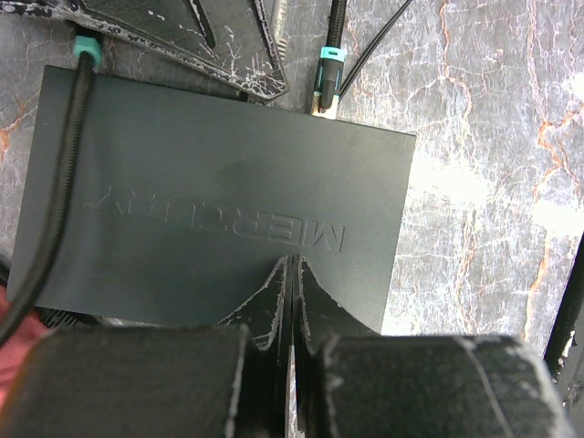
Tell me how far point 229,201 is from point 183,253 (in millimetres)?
29

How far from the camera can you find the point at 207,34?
0.134 m

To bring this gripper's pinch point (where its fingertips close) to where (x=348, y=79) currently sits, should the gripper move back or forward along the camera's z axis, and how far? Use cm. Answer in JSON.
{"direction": "forward", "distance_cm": 3.0}

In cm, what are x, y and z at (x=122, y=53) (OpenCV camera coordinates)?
(-8.4, -8.1, 17.1)

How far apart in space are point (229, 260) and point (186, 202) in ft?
0.100

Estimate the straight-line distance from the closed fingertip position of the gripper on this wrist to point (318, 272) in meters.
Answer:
0.013

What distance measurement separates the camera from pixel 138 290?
148 mm

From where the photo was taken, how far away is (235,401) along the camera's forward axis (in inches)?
1.30

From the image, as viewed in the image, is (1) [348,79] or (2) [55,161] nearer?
(2) [55,161]

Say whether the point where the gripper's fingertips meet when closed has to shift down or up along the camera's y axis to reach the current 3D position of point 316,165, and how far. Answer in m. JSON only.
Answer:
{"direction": "up", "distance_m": 0.042}

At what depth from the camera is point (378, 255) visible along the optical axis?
15.6 cm

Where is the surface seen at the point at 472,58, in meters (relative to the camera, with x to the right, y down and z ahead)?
(0.091, -0.084, 0.184)

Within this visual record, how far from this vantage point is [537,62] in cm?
18.7

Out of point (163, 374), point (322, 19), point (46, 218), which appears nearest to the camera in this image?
point (163, 374)

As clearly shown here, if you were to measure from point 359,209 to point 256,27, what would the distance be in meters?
0.084

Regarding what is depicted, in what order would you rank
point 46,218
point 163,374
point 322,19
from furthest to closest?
point 322,19 > point 46,218 > point 163,374

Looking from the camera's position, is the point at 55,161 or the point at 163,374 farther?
the point at 55,161

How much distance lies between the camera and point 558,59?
18.8 centimetres

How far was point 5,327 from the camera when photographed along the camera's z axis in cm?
14.3

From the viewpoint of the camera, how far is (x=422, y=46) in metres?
0.182

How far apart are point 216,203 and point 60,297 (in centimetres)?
7.5

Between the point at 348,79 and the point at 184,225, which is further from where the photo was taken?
the point at 348,79

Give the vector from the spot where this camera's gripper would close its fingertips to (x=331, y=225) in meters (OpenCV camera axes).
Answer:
(0.017, -0.016, 0.005)

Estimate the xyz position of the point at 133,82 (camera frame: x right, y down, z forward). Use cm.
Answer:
(-6.8, -5.7, 14.7)

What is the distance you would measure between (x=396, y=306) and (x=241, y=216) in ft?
0.311

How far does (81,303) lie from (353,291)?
4.49 inches

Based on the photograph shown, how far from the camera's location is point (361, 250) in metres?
0.156
